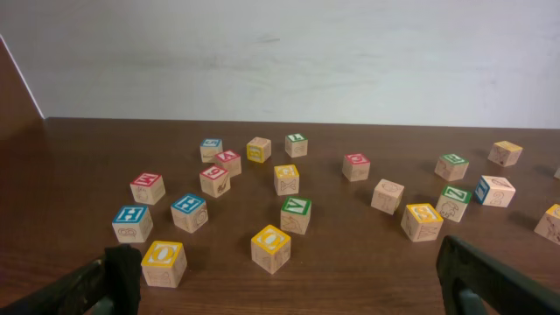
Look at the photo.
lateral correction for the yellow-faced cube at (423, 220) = Right
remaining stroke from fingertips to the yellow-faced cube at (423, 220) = 187mm
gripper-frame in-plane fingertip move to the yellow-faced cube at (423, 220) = 163mm to the right, then 133mm down
